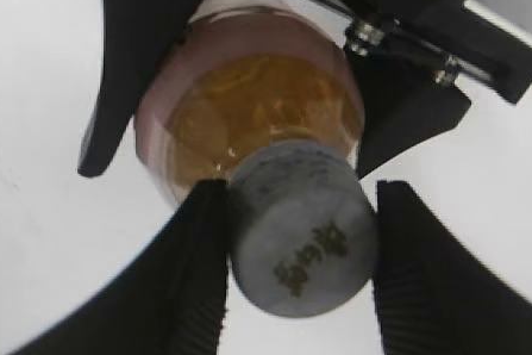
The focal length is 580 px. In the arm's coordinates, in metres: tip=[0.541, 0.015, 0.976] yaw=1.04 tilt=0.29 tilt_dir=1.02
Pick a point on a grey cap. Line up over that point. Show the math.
Grey cap: at (305, 248)
Going straight down, the gripper lands at: (304, 227)
Error right in the image ≈ -0.005 m
Error up in the image ≈ 0.008 m, after correcting for the viewing angle (in raw pixels, the point is below the landing spot)
Image right, in the arm's axes = (cos(yaw), sin(yaw)) = (cos(1.04), sin(1.04)) = (0.506, 0.862)
Image up, in the arm's axes = (-sin(yaw), cos(yaw)) = (-0.862, 0.506)
Move = error right × image right + error up × image up = -0.005 × (0.506, 0.862) + 0.008 × (-0.862, 0.506) = (-0.009, 0.000) m
Target = tip + move = (0.541, 0.015) + (-0.009, 0.000) = (0.532, 0.015) m
Distance to move = √((-0.009)² + 0.000²) = 0.009 m
Lined up before moving (within 0.02 m)? 0.009 < 0.02, so yes
